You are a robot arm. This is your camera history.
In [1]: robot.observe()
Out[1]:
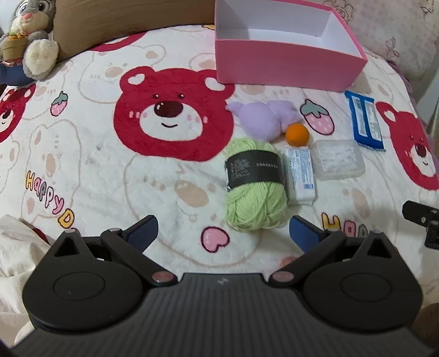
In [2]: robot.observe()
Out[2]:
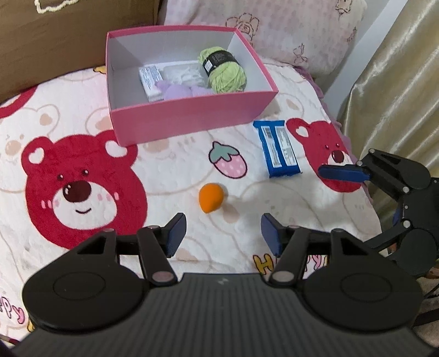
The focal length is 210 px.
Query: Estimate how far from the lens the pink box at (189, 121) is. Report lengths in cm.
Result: About 34.1 cm
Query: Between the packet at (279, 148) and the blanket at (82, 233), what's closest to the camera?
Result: The blanket
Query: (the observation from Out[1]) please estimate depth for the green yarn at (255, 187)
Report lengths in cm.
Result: About 22.9 cm
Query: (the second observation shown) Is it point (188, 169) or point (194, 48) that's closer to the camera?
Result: Point (188, 169)
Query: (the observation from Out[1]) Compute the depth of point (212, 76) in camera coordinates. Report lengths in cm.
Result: About 38.6 cm
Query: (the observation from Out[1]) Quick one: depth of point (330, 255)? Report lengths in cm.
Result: About 7.2 cm
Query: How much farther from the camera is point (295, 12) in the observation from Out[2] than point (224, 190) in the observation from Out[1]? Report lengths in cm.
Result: 10.5 cm
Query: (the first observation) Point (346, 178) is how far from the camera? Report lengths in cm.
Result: About 30.6 cm
